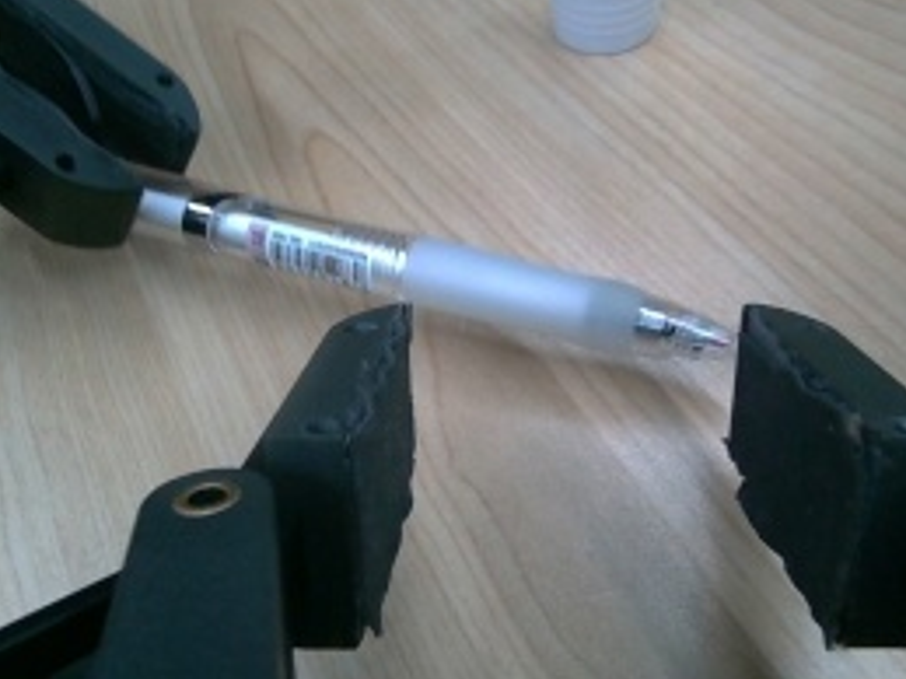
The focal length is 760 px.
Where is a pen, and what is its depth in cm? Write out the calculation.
Pixel: (599, 313)
Edges: (144, 200), (725, 345)
Apparent size = √((725 − 144)² + (345 − 200)²) = 599 px
True size ≈ 10.2 cm
Distance = focal length × true size ÷ apparent size = 760 × 10.2 ÷ 599 = 12.9 cm
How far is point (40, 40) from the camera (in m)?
0.133
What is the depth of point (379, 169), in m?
0.163
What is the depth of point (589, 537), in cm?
11.4
